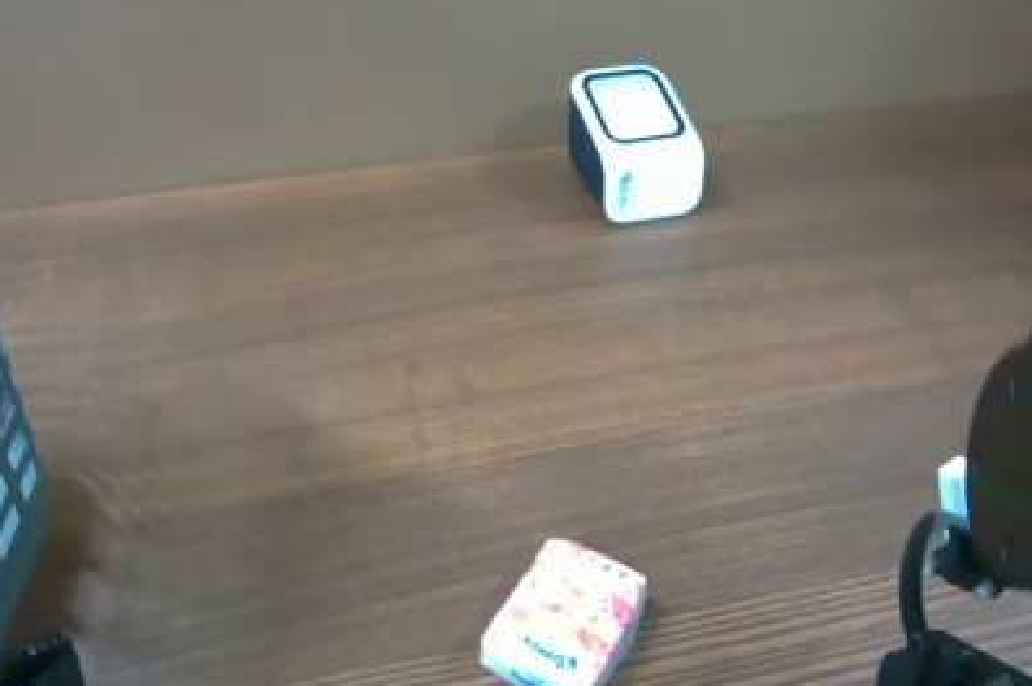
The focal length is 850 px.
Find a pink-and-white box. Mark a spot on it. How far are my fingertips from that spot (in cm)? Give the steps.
Where the fingertips would meet: at (489, 675), depth ~ 9.5 cm
Pink-and-white box: at (560, 632), depth ~ 39.7 cm
Ahead = object depth - fingertip depth = 39.7 - 9.5 = 30.2 cm
Right of the fingertips ~ 3.0 cm
Down from the fingertips ~ 8.7 cm
Distance = sqrt(ahead**2 + right**2 + down**2) = sqrt(30.2**2 + 3.0**2 + 8.7**2) = 31.6 cm
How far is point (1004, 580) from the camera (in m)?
0.197
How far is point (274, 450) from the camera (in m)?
0.515
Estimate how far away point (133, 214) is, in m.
0.720
